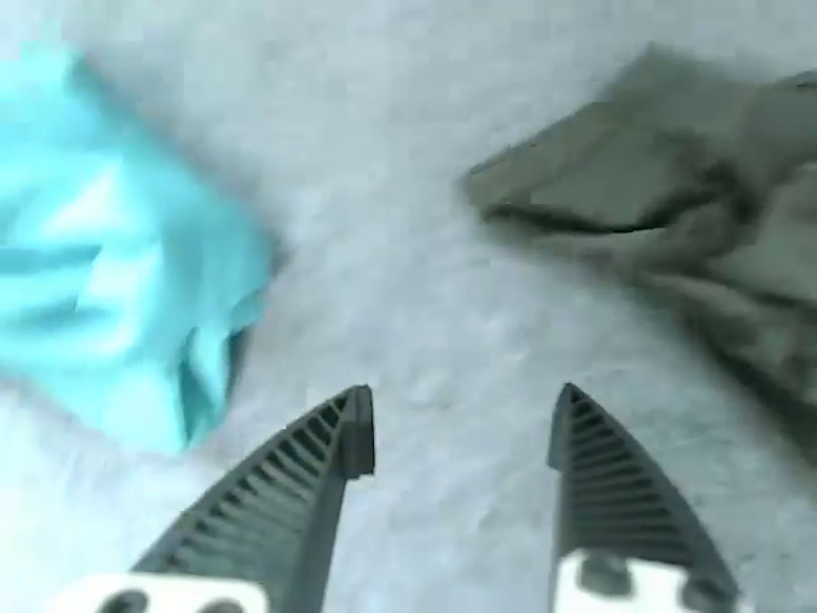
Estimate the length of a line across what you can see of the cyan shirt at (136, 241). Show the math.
Actual size ≈ 14.5 cm
Endpoints: (136, 118), (136, 447)
Apparent size = 447 - 118 = 329 px
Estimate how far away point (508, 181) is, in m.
0.266
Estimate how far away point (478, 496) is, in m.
0.271
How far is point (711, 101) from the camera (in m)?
0.261
